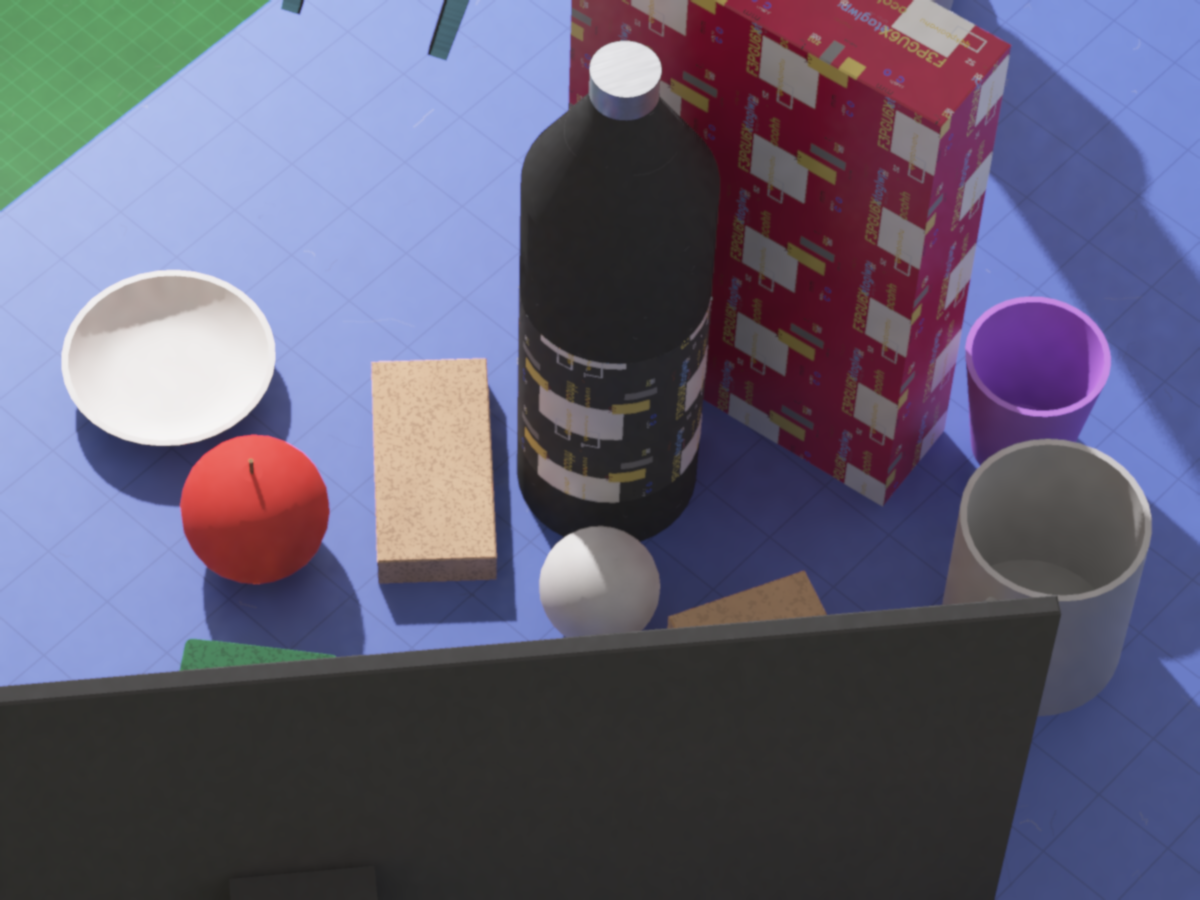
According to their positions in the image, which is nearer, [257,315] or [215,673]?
[215,673]

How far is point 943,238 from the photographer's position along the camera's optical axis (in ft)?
5.86

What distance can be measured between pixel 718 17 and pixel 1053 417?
11.01 inches

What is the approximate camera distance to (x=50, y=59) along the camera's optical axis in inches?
124.78

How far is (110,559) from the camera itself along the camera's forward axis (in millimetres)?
1915

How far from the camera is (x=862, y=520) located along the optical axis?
1.94 metres

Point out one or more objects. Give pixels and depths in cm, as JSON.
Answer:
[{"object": "box", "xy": [829, 207], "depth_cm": 178.7}, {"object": "mug", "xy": [1056, 547], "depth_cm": 191.0}]

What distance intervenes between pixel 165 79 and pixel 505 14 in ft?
3.60

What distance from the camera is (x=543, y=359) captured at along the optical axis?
5.965ft

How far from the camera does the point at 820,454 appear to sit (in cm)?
194.3

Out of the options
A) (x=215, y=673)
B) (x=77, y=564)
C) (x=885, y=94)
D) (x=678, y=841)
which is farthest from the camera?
(x=77, y=564)

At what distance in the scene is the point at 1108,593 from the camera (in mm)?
1799

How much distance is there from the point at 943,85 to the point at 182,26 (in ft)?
5.16

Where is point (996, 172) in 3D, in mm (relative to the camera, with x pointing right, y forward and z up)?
(204, 2057, 143)

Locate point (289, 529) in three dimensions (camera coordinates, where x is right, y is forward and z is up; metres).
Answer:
(-0.145, 1.866, -0.037)

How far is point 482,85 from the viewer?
2080 mm

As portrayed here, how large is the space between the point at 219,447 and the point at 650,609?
21.7 centimetres

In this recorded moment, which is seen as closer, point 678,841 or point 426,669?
point 426,669
